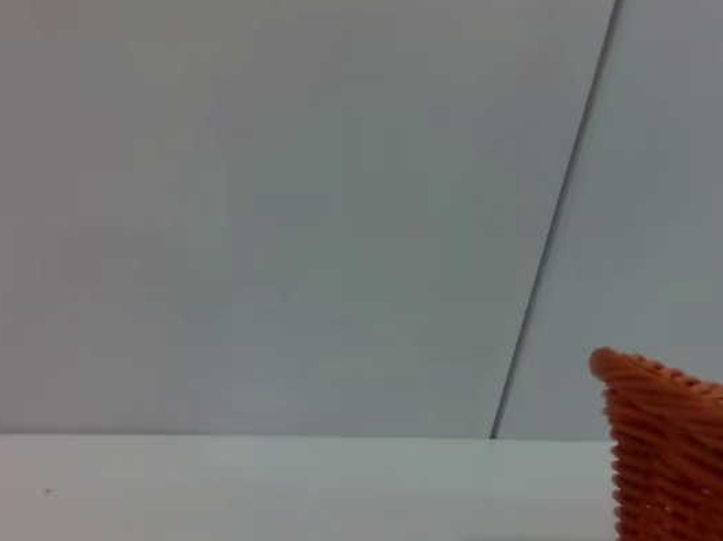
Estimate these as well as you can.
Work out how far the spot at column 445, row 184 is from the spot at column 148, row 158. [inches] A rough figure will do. 6 in.
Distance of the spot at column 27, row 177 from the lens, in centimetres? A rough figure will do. 36 cm.
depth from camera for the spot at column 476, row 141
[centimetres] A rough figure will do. 43 cm.
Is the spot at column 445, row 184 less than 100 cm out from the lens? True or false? True.
